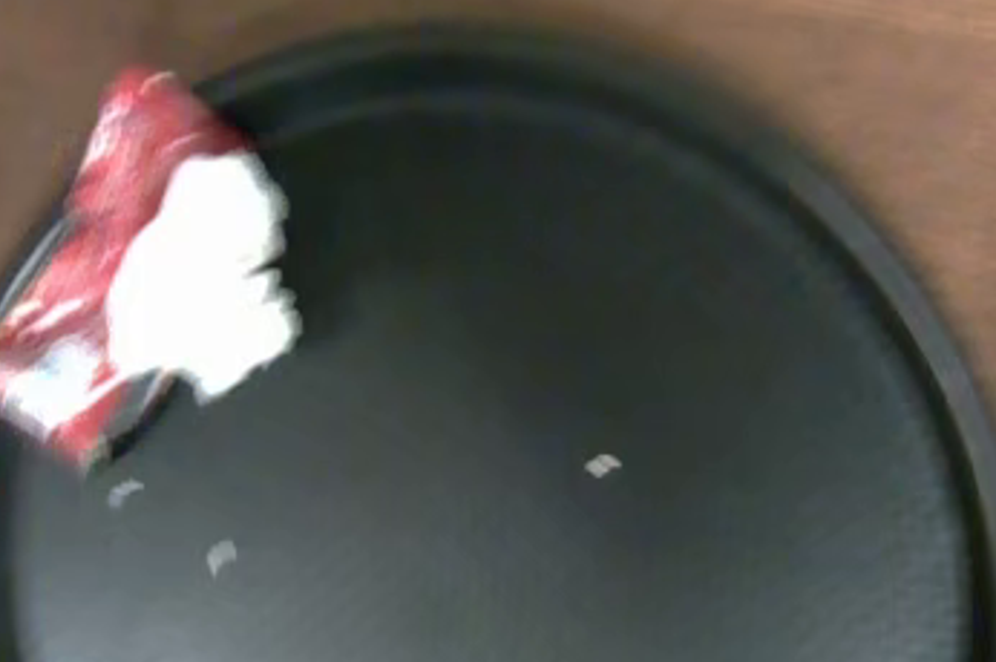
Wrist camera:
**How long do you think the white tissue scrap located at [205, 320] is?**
7.1 centimeters

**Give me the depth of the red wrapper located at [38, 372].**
30.7 centimeters

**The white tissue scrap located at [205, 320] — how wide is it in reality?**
4.6 centimeters

